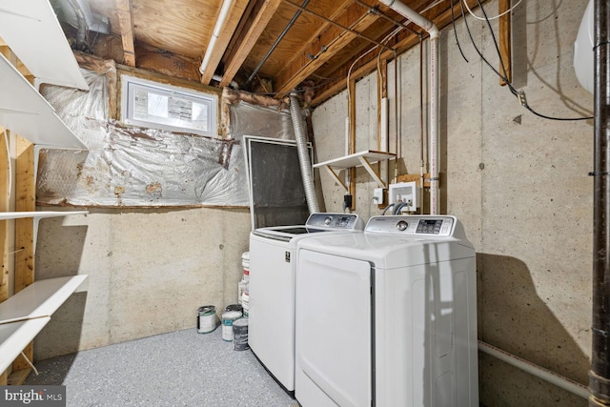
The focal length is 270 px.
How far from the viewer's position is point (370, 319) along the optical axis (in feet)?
3.40

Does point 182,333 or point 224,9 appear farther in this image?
point 182,333

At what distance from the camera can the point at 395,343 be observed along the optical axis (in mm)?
997

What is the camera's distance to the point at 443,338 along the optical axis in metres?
1.15

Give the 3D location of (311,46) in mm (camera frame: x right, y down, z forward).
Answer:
(54, -1369, 2328)

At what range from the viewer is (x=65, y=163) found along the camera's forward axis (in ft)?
6.72

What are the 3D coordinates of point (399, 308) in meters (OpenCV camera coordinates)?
(0.36, 0.40, 1.01)

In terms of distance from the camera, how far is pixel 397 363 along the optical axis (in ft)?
3.28

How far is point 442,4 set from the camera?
1703mm

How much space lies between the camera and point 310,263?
4.50 feet

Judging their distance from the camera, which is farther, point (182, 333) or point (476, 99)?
point (182, 333)

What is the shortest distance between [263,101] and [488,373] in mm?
2874

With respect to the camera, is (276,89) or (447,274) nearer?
(447,274)

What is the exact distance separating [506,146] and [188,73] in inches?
105

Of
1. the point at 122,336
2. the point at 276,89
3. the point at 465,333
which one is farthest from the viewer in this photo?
the point at 276,89

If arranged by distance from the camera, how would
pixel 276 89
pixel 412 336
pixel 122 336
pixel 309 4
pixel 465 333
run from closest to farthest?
pixel 412 336
pixel 465 333
pixel 309 4
pixel 122 336
pixel 276 89

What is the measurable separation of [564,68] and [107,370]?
3208 millimetres

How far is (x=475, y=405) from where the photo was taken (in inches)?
51.8

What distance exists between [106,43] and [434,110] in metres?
2.69

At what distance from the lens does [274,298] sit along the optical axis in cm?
171

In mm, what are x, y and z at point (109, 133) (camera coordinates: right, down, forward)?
(-1618, -575, 2209)

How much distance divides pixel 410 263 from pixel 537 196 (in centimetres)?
83

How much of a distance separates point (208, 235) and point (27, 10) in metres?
1.83
